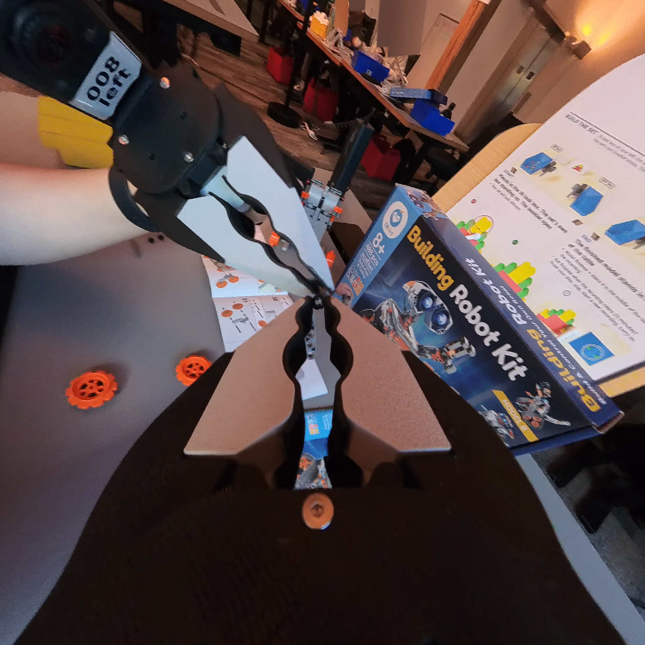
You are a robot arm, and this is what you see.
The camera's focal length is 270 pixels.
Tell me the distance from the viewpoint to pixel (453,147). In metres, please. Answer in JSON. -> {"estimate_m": 2.217}
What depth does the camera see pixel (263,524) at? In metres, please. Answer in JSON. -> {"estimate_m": 0.048}
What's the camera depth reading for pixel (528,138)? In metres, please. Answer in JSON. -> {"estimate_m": 0.354}
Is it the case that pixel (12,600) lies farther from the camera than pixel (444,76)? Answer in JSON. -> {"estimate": false}
